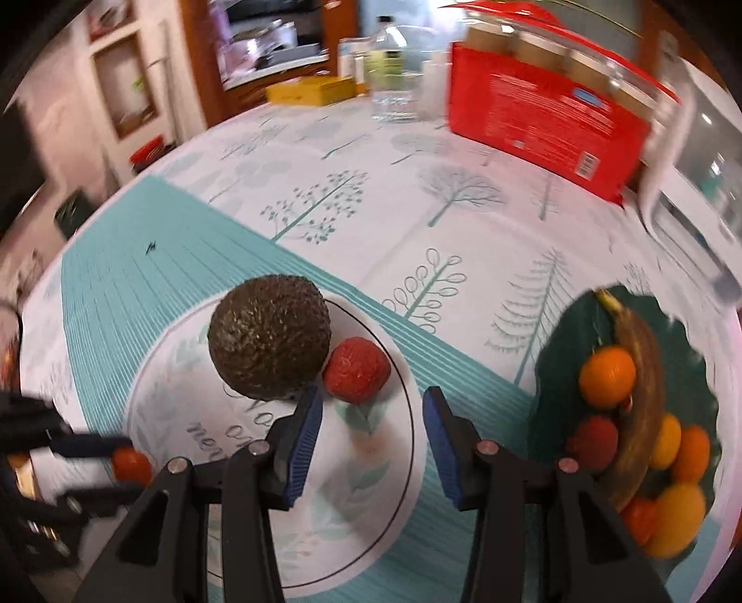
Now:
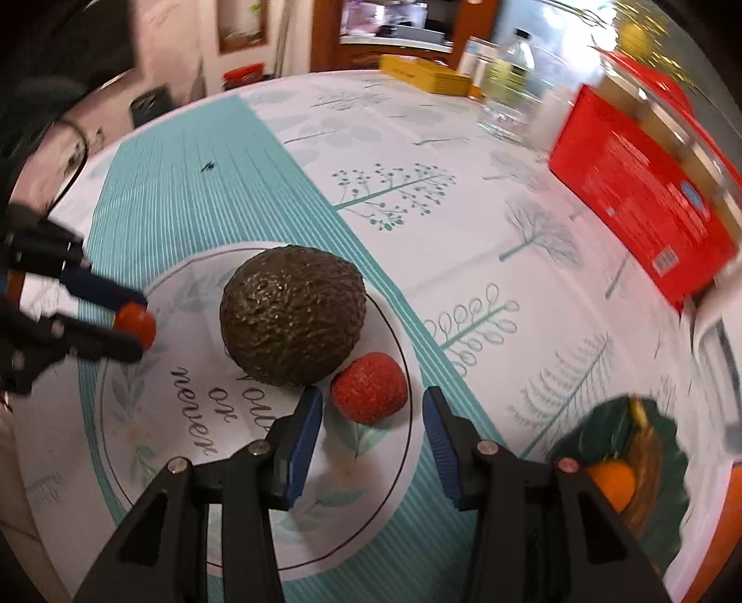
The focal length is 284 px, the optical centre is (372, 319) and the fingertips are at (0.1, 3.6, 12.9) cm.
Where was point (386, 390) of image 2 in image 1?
[368, 363]
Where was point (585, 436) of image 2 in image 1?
[564, 337]
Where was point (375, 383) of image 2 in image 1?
[356, 361]
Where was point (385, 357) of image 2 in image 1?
[358, 339]
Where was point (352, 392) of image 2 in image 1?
[341, 376]
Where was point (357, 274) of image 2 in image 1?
[309, 282]
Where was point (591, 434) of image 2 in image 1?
[571, 333]
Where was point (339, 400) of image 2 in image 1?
[333, 388]
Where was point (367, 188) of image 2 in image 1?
[293, 213]
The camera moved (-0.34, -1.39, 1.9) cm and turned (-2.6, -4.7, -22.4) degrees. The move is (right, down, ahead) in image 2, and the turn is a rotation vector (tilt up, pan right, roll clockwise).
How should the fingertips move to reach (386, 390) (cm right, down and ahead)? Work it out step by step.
Match in image 1: (368, 363)
Lens distortion: small
With the camera's turn undone = (368, 363) rotated by (2.6, 4.7, 22.4) degrees = (377, 350)
Parallax in y = 350 - 390 = -40 px
Pixels from centre = 350 - 319 = 31 px
Depth = (focal length × move down - pixels from centre × move ahead) / parallax = (284 × (-1.39) - 31 × 1.9) / (-40) = (-394.76 - 58.9) / (-40) = -453.66 / (-40) = 11.3 cm
Right of the camera = (x - centre x) × depth / focal length = (386 - 372) × 11.3 / 284 = 0.6 cm
Down from the camera = (y - centre y) × depth / focal length = (390 - 319) × 11.3 / 284 = 2.8 cm
From the fingertips = (right, down, depth) - fingertips = (0.6, 2.8, 11.3) - (0.1, 3.6, 12.9) = (0.5, -0.8, -1.6) cm
Between the fingers? maybe
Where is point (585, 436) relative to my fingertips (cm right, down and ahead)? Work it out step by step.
Match in image 1: (564, 337)
Lens distortion: too large to triangulate
Depth ≈ 11.2 cm
Right of the camera ≈ 11.6 cm
Down from the camera ≈ 6.4 cm
From the fingertips = (right, down, depth) - fingertips = (11.6, 6.4, 11.2) - (0.1, 3.6, 12.9) = (11.5, 2.8, -1.7) cm
Between the fingers? no
